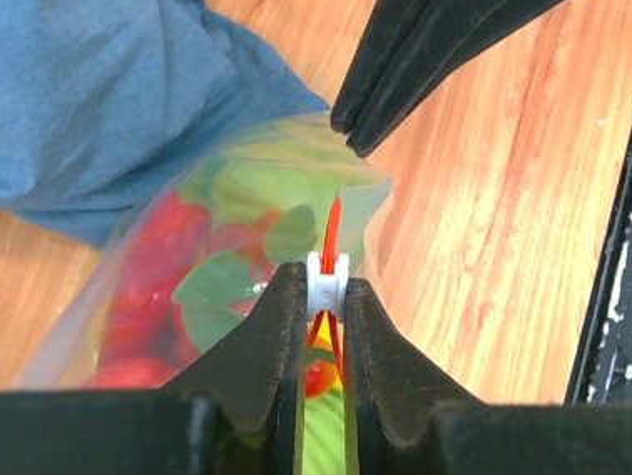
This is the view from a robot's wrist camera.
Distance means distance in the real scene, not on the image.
point-to-point distance the spot at pixel (575,61)–the spot at pixel (465,316) - 180mm
the spot at pixel (465,316) camera distance - 386mm
the spot at pixel (570,311) z-depth - 387mm
